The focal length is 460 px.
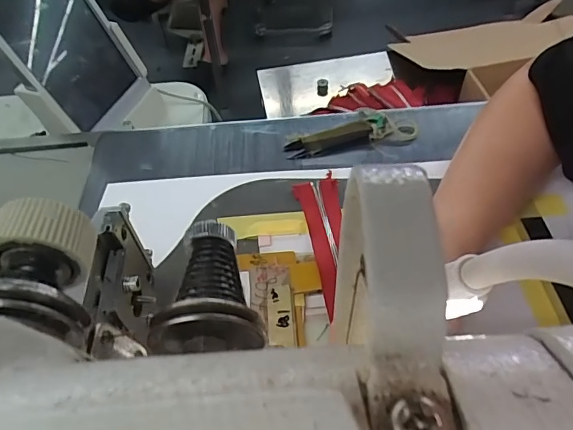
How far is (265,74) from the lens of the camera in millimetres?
1007

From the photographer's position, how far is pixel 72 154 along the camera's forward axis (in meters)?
0.492

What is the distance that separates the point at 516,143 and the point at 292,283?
0.690ft

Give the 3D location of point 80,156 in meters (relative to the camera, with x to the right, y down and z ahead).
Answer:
(-0.216, -0.061, 0.486)

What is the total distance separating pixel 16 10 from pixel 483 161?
0.540 meters

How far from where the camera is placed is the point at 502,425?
0.055 m

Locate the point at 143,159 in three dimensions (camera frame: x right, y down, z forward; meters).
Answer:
(-0.144, -0.055, 0.465)

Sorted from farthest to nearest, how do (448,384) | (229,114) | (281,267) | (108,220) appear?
1. (229,114)
2. (281,267)
3. (108,220)
4. (448,384)

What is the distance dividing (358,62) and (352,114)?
1.841 ft

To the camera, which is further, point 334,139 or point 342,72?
point 342,72

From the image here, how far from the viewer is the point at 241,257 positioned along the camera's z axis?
36.8cm

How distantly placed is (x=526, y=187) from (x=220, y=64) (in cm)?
184.4

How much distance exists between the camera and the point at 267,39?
2188mm

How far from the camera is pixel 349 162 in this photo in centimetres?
44.3

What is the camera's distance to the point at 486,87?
2.779 feet

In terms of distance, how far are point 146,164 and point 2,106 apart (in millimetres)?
460

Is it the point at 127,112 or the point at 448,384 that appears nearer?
the point at 448,384

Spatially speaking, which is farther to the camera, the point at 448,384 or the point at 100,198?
the point at 100,198

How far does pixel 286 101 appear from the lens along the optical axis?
983mm

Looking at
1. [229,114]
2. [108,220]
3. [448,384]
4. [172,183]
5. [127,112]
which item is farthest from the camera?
[229,114]

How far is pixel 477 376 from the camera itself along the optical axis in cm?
6.0

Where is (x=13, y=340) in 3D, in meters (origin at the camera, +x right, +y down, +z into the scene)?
(-0.042, 0.019, 0.071)

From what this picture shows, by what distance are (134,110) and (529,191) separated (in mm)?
518
